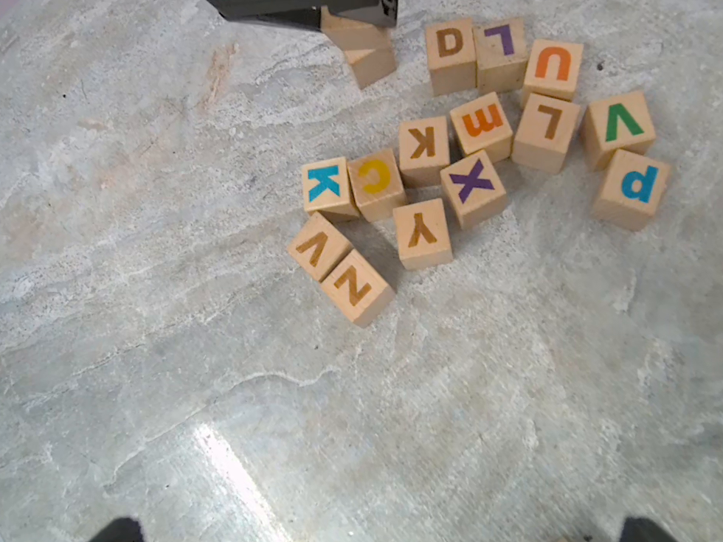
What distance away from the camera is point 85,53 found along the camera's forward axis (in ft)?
1.362

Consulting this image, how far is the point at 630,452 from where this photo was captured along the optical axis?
0.859 feet

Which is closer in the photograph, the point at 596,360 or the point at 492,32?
the point at 596,360

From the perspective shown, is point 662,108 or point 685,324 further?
point 662,108

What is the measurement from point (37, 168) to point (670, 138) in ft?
1.485

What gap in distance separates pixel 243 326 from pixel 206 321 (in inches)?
1.07

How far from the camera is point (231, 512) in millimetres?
308

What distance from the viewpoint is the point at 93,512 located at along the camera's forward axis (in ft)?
1.082

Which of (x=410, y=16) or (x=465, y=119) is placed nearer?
(x=465, y=119)

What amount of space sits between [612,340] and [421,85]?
0.196 meters

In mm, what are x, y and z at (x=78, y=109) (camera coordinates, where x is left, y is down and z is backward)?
(222, -119, -404)

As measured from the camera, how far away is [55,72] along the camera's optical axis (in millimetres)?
418

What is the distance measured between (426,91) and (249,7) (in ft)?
0.522

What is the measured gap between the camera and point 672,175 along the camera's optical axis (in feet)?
0.937

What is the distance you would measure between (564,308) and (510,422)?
0.227 feet

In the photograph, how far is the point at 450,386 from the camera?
29.2 centimetres

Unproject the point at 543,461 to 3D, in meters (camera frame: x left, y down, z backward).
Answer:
(-0.102, 0.099, -0.272)

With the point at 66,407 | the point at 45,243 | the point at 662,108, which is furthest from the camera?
the point at 45,243

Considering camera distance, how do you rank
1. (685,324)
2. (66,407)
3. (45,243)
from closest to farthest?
(685,324) → (66,407) → (45,243)

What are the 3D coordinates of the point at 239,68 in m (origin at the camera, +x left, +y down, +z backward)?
(0.091, -0.142, -0.376)

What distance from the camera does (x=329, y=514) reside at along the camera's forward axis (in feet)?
0.963

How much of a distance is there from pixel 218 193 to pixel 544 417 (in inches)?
10.03

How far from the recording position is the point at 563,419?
27.3 centimetres
